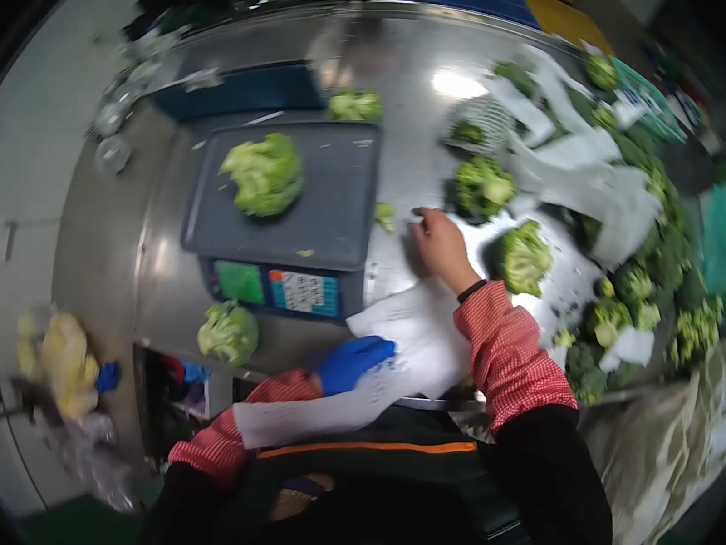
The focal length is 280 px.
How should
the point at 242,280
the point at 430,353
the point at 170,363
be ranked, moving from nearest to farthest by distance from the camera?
the point at 430,353 → the point at 242,280 → the point at 170,363

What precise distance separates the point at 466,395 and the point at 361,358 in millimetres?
269

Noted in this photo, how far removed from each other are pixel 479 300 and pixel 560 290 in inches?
11.90

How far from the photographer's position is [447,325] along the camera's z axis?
17.47 inches

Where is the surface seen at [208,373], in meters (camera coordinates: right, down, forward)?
(-0.605, 0.392, 0.917)

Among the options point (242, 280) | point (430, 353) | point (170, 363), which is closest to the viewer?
point (430, 353)

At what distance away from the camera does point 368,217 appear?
0.388 m

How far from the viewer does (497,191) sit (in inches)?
15.92

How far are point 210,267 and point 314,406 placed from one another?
0.320 m

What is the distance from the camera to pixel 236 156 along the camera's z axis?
307 millimetres

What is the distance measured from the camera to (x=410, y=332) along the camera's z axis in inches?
17.01

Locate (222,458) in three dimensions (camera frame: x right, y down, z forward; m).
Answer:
(-0.161, 0.212, 0.236)

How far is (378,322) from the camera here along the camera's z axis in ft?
1.437

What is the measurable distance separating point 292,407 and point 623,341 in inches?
21.94

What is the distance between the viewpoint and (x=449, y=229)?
39.7cm

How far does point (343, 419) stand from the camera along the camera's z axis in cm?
30.1

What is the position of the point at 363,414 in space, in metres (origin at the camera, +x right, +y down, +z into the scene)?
(0.001, 0.178, 0.317)

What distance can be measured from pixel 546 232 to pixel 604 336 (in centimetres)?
24.6

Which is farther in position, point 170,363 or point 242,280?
point 170,363

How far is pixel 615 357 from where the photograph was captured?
33.0 cm

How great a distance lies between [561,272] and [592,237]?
0.104 m

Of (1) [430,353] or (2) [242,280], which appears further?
(2) [242,280]
